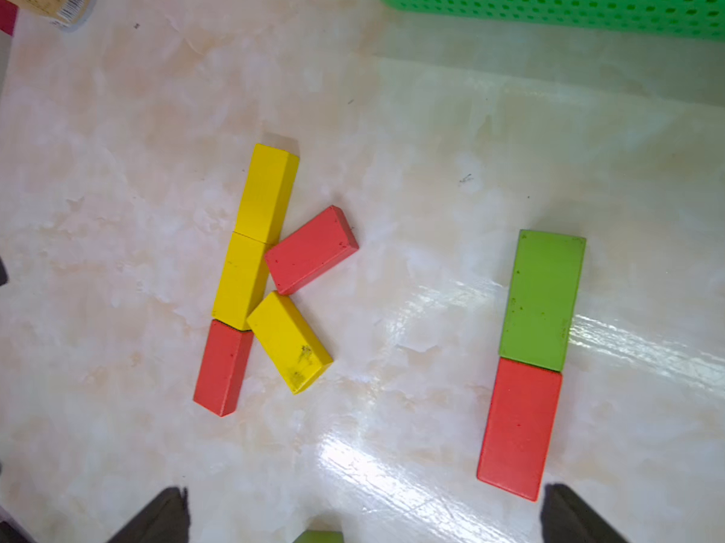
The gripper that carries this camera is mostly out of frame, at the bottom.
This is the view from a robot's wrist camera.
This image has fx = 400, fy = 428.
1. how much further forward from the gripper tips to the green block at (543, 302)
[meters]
About 0.110 m
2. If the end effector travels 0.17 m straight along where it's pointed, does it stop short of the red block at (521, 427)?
Nope
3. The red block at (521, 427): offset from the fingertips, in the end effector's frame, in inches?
3.1 in right, 2.4 in down, 3.4 in forward
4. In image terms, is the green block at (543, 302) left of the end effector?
Nope
